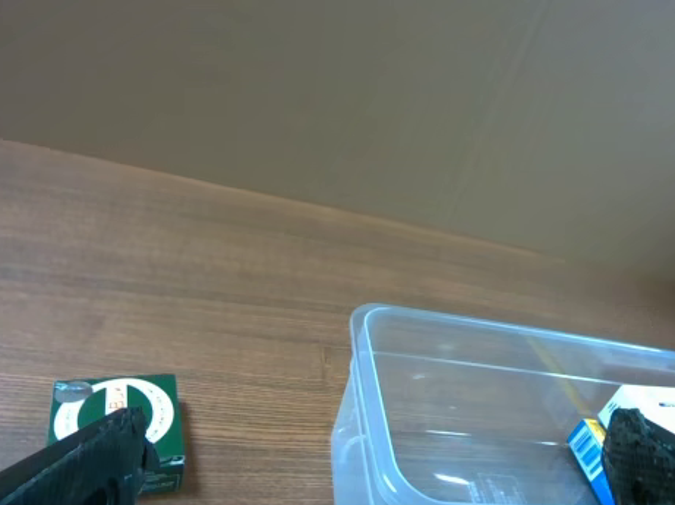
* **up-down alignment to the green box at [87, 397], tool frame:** 4.1 inches down
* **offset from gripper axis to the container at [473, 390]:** 2.6 inches to the right, then 5.9 inches down
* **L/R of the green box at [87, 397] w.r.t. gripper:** Left
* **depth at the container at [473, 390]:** 12.9 inches
